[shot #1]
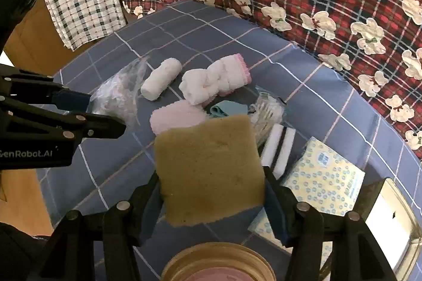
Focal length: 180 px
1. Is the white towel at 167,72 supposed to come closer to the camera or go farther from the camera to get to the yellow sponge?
Closer.
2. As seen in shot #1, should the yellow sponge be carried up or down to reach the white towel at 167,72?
Up.
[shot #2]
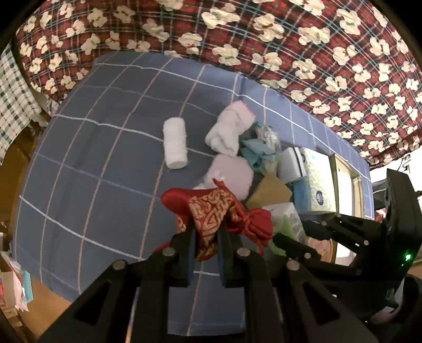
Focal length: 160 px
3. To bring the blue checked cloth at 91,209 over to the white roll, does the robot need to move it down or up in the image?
Up.
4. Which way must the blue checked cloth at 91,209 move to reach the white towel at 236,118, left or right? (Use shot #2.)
Right.
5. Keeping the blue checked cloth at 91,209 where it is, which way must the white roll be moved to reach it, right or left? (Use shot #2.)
Left.
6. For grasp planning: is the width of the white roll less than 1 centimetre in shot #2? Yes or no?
No.
